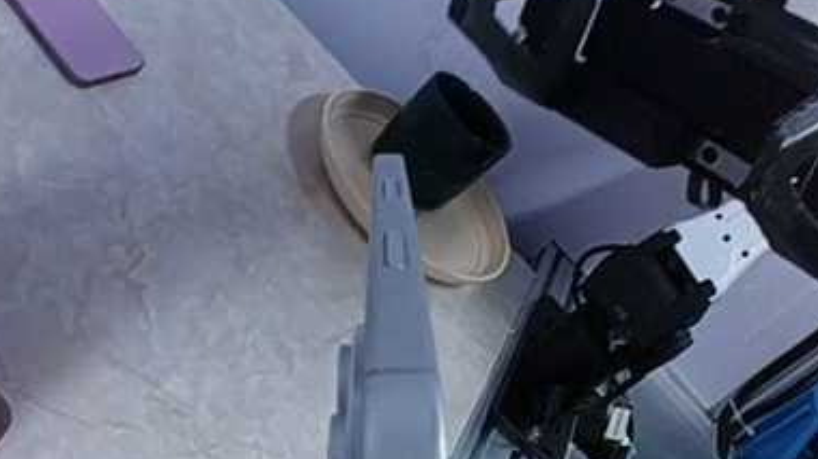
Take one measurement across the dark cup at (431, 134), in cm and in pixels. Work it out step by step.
True size ≈ 8.3 cm
Edge pixels: (403, 106), (476, 179)
Size in pixels = √((476 − 403)² + (179 − 106)²) = 103 px
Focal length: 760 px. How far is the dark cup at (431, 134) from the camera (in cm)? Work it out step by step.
Depth = focal length × true size ÷ size in pixels = 760 × 8.3 ÷ 103 = 61.2 cm
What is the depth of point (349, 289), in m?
0.505
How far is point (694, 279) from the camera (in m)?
0.504
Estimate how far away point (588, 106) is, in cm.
25.7
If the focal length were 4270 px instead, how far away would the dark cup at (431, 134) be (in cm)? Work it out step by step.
Depth = focal length × true size ÷ size in pixels = 4270 × 8.3 ÷ 103 = 344.1 cm
